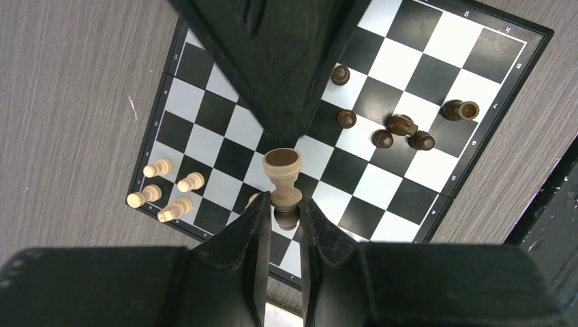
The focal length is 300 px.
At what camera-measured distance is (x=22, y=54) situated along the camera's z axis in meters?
0.311

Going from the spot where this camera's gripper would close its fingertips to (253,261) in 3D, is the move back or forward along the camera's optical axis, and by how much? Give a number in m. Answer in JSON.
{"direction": "back", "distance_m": 0.079}

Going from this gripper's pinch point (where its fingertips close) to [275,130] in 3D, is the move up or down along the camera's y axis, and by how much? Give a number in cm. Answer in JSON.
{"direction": "up", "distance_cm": 2.8}

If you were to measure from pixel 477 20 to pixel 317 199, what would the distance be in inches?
7.34

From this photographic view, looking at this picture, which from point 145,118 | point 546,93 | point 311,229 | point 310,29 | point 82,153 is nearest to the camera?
point 310,29

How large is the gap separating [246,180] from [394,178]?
0.429 feet

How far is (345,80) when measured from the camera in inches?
9.28

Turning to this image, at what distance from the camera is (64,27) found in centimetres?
29.6

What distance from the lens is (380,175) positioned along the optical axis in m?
0.251

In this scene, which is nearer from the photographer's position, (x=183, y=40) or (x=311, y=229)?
(x=311, y=229)

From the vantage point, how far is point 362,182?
25.5cm

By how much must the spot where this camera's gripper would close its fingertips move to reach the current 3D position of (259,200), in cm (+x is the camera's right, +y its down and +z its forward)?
(-1.0, -0.2, -2.0)

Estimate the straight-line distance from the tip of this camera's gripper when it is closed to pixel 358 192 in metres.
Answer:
0.125

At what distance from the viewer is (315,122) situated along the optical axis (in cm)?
25.3

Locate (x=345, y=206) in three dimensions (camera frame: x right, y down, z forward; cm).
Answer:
(5.0, 3.8, 26.1)

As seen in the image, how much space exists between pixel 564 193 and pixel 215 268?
313 mm

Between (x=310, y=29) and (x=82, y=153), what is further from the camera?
(x=82, y=153)

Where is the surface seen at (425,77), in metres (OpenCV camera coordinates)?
(0.108, -0.068, 0.231)

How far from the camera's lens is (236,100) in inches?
10.31

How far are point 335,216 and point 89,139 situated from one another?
0.271 meters

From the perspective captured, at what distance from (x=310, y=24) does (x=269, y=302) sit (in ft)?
0.963

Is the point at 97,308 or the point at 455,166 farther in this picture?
the point at 455,166

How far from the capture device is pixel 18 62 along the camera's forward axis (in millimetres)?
313

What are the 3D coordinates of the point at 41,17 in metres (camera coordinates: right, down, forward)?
(-0.253, -0.150, 0.299)

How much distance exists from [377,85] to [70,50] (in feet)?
1.007

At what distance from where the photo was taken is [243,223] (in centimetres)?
10.1

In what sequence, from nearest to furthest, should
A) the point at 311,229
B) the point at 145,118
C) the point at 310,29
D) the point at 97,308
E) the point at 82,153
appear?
the point at 97,308 < the point at 310,29 < the point at 311,229 < the point at 145,118 < the point at 82,153
